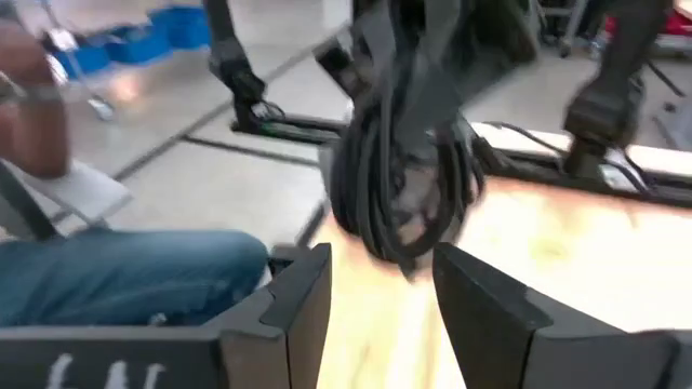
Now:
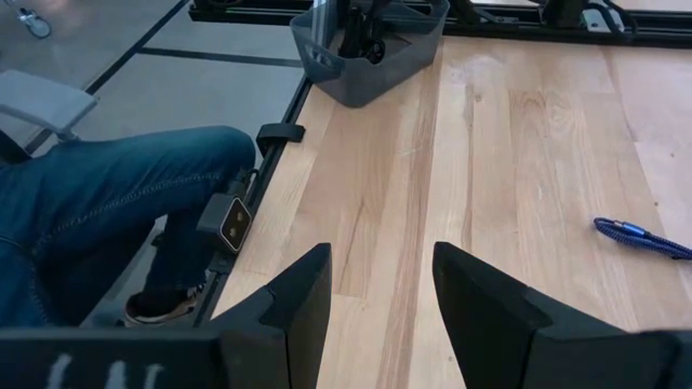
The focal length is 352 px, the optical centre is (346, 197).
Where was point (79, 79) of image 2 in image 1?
[125, 156]
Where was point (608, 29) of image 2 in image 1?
[629, 185]
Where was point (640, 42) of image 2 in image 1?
[663, 200]
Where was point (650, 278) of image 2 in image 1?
out of view
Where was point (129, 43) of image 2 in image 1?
[175, 131]
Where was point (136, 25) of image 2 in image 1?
[187, 117]
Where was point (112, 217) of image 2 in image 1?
[110, 311]
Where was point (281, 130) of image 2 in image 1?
[292, 253]
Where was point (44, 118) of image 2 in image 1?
[78, 208]
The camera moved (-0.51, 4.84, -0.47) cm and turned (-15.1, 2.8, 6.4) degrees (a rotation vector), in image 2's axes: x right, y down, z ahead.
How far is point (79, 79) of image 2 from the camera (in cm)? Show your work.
Match in image 1: (125, 156)
Lens distortion: small
With the camera's turn undone = (125, 156) rotated by (15.1, -2.8, -6.4) degrees = (77, 83)
Disparity in y = 83 − 79 = 4 px, too small to triangulate
Estimated depth ≈ 206.9 cm
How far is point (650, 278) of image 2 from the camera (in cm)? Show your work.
Match in image 1: out of view, so can't triangulate
Estimated depth ≈ 31.7 cm
